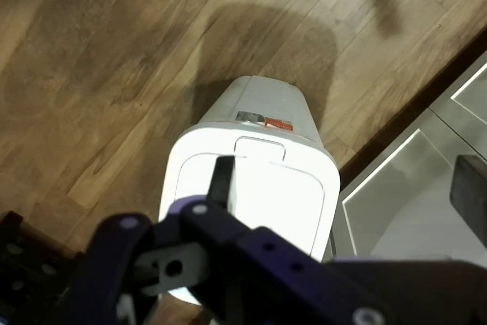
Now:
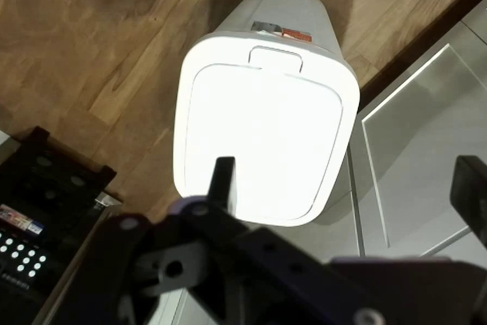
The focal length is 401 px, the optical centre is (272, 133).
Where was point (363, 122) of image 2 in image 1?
[344, 203]
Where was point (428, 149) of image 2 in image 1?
[408, 231]
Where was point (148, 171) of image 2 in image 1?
hidden
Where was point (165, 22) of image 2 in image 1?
[150, 107]
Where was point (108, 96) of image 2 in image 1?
[89, 179]
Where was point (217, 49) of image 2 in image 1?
[204, 140]
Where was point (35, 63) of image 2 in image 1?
[16, 147]
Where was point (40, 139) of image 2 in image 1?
[12, 225]
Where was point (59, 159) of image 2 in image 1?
[31, 246]
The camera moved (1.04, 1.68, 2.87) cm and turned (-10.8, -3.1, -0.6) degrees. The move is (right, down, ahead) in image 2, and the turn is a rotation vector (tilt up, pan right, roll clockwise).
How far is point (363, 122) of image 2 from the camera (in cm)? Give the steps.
In image 1: (344, 203)
Lens distortion: small
Without the rotation = (344, 203) rotated by (10.8, 3.1, 0.6) degrees = (365, 128)
Shift in y = 128 - 122 = 6 px, too small to triangulate
Depth by eye: about 114.4 cm
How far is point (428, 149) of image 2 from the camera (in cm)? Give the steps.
In image 1: (408, 231)
Lens distortion: small
Without the rotation = (408, 231) rotated by (10.8, 3.1, 0.6) degrees = (428, 156)
Shift in y = 156 - 149 = 7 px, too small to triangulate
Depth by eye: about 83.6 cm
